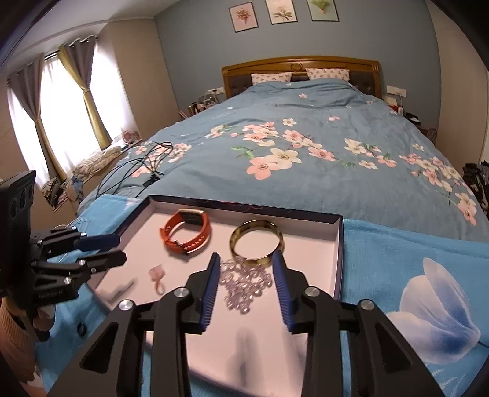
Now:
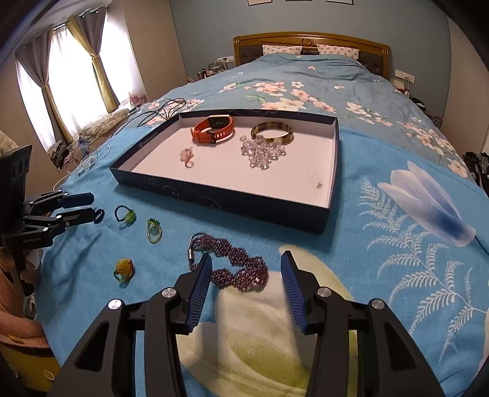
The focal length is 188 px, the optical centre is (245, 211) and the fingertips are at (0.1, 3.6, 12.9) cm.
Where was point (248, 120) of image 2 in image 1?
[227, 214]
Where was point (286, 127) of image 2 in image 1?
[274, 228]
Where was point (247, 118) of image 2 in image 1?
[226, 212]
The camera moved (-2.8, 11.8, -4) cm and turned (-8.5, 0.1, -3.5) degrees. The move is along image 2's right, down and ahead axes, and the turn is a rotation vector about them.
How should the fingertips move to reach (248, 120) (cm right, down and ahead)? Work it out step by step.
Same point in image 1: (227, 214)
Lens distortion: too large to triangulate
Depth ≈ 28.5 cm
Right of the camera ≈ 0.4 cm
Down from the camera ≈ -15.1 cm
From the fingertips = (right, down, depth) - fingertips = (0.4, -15.1, 28.5) - (0.1, 3.6, 12.9) = (0.3, -18.7, 15.6) cm
Is that point where the fingertips would close? no
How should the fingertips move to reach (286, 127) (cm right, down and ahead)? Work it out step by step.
Same point in image 1: (274, 228)
Lens distortion: too large to triangulate
Depth ≈ 26.4 cm
Right of the camera ≈ 6.3 cm
Down from the camera ≈ -12.9 cm
From the fingertips = (right, down, depth) - fingertips = (6.3, -12.9, 26.4) - (0.1, 3.6, 12.9) = (6.2, -16.5, 13.5) cm
Is that point where the fingertips would close? no
